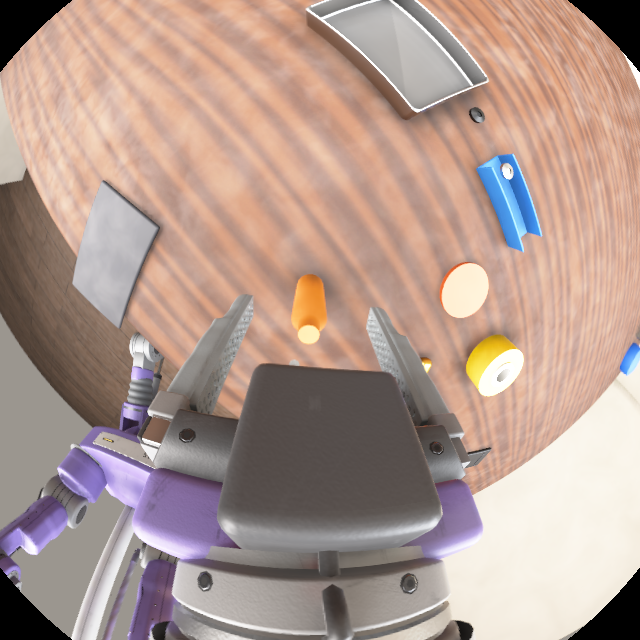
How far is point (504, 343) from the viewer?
0.833ft

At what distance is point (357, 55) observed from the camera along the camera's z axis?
0.380 ft

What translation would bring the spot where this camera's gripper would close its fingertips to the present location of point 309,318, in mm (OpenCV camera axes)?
(-1, 5, -6)

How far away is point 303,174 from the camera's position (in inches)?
7.44

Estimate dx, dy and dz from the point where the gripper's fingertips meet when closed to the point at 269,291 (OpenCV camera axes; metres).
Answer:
(-0.045, -0.023, 0.072)

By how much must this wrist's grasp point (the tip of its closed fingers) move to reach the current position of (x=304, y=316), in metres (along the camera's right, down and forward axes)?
(-0.005, 0.003, -0.004)

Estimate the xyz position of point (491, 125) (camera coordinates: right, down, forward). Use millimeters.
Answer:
(183, -207, 154)

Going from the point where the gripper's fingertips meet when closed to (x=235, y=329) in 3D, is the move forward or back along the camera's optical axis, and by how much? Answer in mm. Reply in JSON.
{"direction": "back", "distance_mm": 46}

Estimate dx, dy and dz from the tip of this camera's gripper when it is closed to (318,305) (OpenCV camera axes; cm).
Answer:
(0.5, -0.4, 0.4)

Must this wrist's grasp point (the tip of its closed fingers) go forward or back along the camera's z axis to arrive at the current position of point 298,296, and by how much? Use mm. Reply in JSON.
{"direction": "forward", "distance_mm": 21}

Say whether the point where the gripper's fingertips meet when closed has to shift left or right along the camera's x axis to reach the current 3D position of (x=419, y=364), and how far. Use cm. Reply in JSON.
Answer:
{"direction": "right", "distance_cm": 5.4}

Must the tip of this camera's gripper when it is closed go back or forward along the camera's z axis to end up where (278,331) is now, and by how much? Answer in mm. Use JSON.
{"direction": "forward", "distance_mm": 93}

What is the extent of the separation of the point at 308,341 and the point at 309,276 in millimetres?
86

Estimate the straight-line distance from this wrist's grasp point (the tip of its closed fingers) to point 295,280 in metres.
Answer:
0.077

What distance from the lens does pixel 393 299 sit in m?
0.248

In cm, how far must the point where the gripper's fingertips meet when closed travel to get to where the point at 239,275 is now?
10.4

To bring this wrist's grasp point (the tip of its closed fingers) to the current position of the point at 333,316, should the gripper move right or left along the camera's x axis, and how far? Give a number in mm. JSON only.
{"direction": "right", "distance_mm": 20}

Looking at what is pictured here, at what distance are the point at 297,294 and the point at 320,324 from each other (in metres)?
0.041

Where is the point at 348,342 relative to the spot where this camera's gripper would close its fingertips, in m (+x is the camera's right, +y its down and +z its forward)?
(0.038, 0.031, 0.102)

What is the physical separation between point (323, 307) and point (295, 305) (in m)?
0.021
